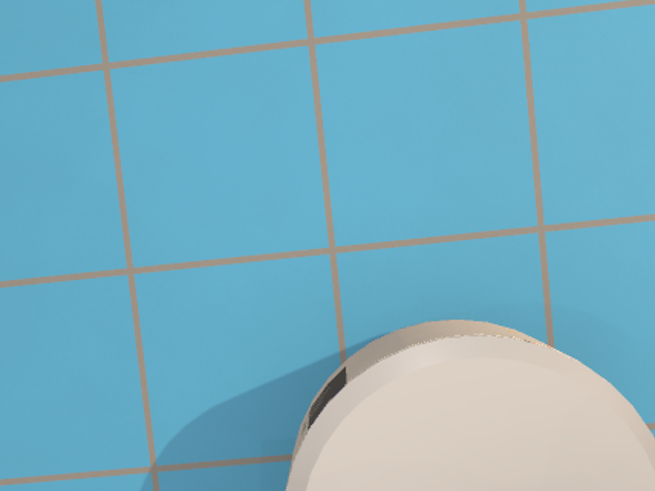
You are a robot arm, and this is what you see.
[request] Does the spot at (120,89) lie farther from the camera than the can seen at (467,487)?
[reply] Yep
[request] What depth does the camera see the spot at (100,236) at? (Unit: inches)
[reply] Approximately 6.7 in
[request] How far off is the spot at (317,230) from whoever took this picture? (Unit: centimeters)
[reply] Approximately 17.0 cm
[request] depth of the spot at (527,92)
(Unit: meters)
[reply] Approximately 0.169 m
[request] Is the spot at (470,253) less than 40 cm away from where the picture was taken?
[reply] Yep
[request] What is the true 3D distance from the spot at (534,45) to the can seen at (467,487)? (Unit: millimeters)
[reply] Approximately 110 mm
